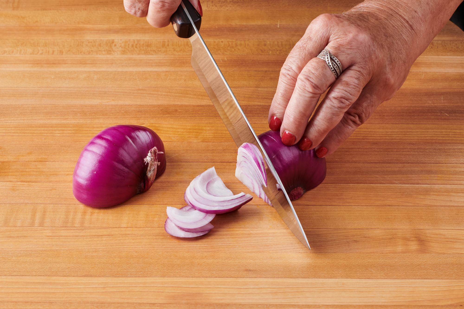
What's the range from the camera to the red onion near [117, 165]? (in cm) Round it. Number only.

45

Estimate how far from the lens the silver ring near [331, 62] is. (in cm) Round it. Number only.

43

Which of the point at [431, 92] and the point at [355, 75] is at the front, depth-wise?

point at [355, 75]

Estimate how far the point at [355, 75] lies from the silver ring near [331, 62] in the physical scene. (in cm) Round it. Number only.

2

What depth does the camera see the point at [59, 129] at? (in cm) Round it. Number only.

52

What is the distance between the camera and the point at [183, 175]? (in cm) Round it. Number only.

49

